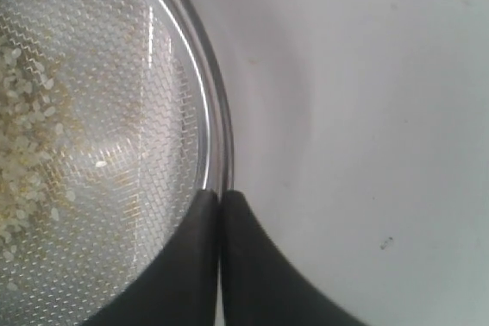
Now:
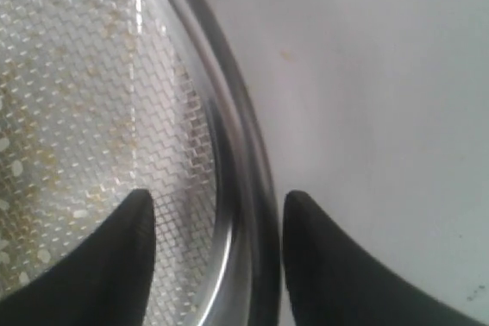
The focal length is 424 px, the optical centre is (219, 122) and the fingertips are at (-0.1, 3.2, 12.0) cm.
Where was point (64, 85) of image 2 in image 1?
[97, 72]
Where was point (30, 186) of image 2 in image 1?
[65, 144]
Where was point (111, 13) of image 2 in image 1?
[134, 25]
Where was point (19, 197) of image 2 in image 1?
[57, 151]
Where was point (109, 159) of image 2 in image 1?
[124, 125]
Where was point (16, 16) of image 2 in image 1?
[70, 24]
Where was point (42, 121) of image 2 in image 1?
[79, 96]
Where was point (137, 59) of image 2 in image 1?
[148, 56]
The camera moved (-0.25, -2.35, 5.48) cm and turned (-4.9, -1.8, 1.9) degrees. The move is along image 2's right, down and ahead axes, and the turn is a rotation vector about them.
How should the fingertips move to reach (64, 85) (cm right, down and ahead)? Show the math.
Match in image 1: (97, 72)
Lens distortion: small
Corrected for the turn = (97, 72) rotated by (4.9, 1.8, -1.9) degrees = (108, 39)
Disparity in y = 39 − 85 = -46 px
Pixels from centre = 39 − 122 = -83 px
Depth = (focal length × move down − pixels from centre × move ahead) ÷ disparity = (424 × (-2.35) − (-83) × 5.48) ÷ (-46) = (-996.4 − (-454.84)) ÷ (-46) = -541.56 ÷ (-46) = 11.8 cm
Right of the camera = (x − centre x) × depth ÷ focal length = (64 − 219) × 11.8 ÷ 424 = -4.3 cm
Down from the camera = (y − centre y) × depth ÷ focal length = (85 − 122) × 11.8 ÷ 424 = -1.0 cm
From the fingertips = (right, down, depth) − fingertips = (-4.3, -1.0, 11.8) − (-0.1, 3.2, 12.0) = (-4.2, -4.2, -0.2) cm
If I closed now, would that point be between the fingertips? no
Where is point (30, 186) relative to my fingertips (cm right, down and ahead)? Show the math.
Match in image 1: (65, 144)
Lens distortion: small
Corrected for the turn = (65, 144) rotated by (4.9, 1.8, -1.9) degrees = (80, 112)
Disparity in y = 112 − 186 = -74 px
Pixels from centre = 112 − 122 = -10 px
Depth = (focal length × move down − pixels from centre × move ahead) ÷ disparity = (424 × (-2.35) − (-10) × 5.48) ÷ (-74) = (-996.4 − (-54.8)) ÷ (-74) = -941.6 ÷ (-74) = 12.7 cm
Right of the camera = (x − centre x) × depth ÷ focal length = (30 − 219) × 12.7 ÷ 424 = -5.7 cm
Down from the camera = (y − centre y) × depth ÷ focal length = (186 − 122) × 12.7 ÷ 424 = 1.9 cm
From the fingertips = (right, down, depth) − fingertips = (-5.7, 1.9, 12.7) − (-0.1, 3.2, 12.0) = (-5.6, -1.3, 0.7) cm
If I closed now, would that point be between the fingertips? no
